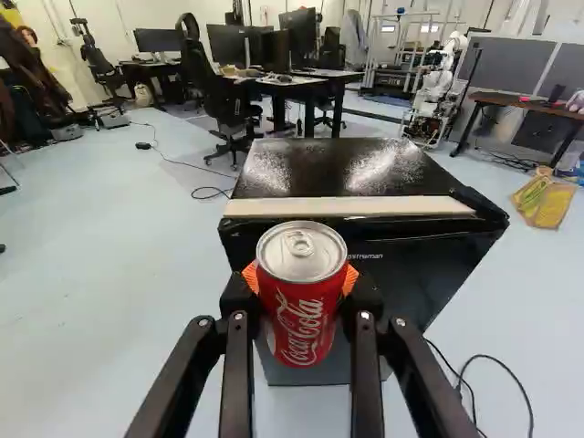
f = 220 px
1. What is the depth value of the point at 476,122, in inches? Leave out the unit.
108.8
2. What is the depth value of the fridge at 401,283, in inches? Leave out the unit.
17.3
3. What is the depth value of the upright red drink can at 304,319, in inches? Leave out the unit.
5.3
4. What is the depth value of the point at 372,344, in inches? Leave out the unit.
4.3
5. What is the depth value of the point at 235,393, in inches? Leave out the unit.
3.5
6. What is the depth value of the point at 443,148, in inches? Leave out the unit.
113.4
